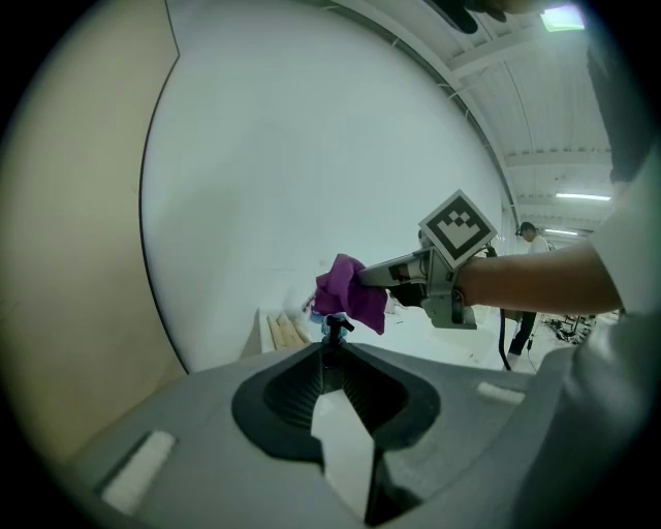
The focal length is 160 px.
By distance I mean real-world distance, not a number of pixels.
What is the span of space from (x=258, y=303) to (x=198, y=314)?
0.193 m

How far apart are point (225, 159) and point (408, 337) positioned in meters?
0.899

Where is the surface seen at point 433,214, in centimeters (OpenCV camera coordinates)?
(11.3, -5.6, 15.2)

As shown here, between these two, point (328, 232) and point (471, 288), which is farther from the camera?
point (328, 232)

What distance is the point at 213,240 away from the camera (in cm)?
37.7

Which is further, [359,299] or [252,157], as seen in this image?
[252,157]

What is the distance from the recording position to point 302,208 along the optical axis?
1.563ft

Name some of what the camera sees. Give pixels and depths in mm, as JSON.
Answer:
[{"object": "cloth", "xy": [351, 293], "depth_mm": 236}]

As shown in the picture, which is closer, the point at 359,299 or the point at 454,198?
the point at 454,198

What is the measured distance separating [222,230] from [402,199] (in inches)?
28.44

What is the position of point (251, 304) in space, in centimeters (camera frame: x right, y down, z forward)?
(-25.0, 12.5, 44.5)

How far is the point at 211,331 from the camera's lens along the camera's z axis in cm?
39.4

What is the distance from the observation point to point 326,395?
8.84 inches

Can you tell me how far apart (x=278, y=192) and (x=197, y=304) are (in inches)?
16.43

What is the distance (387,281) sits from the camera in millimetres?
207

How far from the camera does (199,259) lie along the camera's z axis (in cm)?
36.6

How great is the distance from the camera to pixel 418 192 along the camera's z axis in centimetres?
70.5

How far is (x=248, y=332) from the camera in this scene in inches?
17.60
